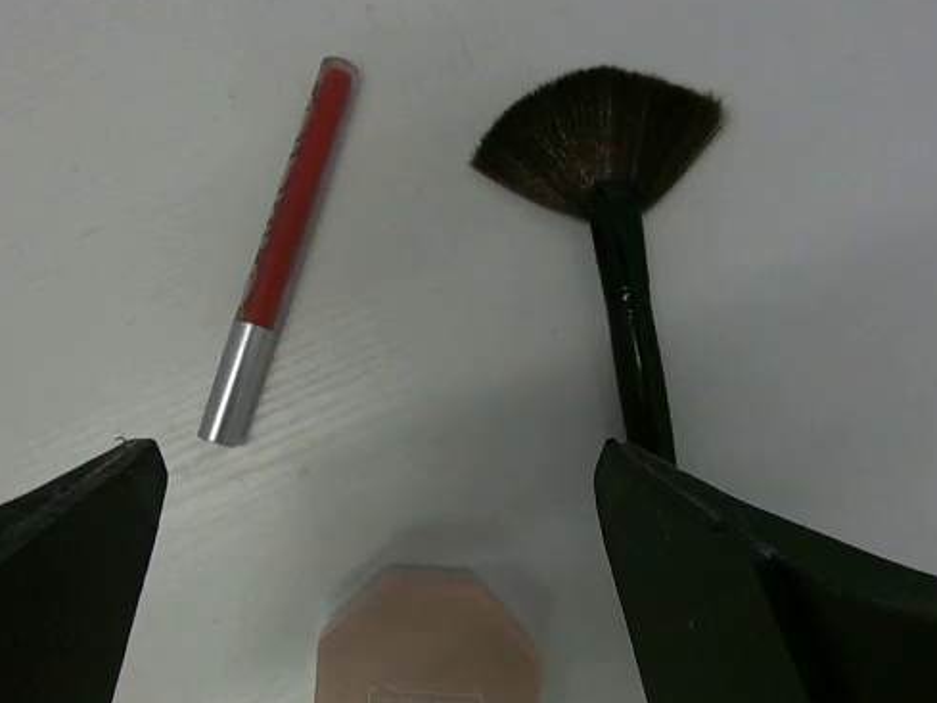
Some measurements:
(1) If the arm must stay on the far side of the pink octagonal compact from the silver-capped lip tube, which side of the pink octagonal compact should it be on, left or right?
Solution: Right.
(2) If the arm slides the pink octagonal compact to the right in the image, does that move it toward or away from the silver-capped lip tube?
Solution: Away from.
